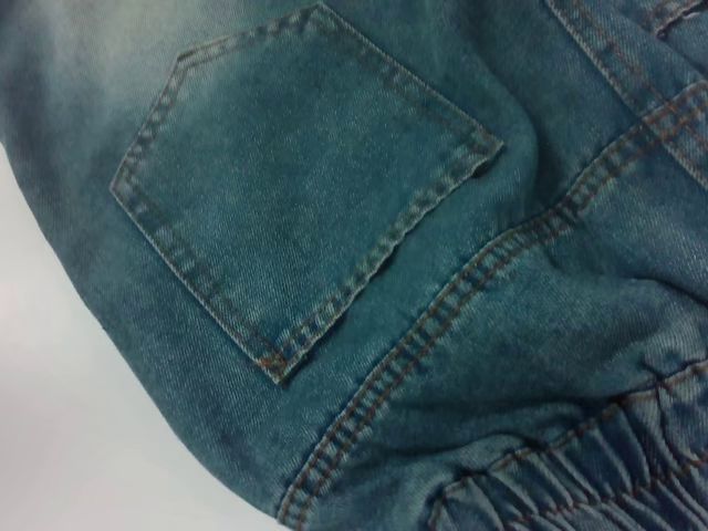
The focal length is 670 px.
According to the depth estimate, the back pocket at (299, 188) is 26.3 centimetres from the camera.
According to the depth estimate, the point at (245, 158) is 27.2 centimetres from the camera.
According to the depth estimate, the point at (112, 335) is 25.9 centimetres from the camera.
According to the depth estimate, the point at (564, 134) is 23.7 centimetres from the camera.
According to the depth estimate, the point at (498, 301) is 22.4 centimetres from the camera.
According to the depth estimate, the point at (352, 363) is 23.1 centimetres from the camera.
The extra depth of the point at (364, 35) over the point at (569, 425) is 5.6 centimetres.
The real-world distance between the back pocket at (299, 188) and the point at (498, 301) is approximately 9.1 centimetres.
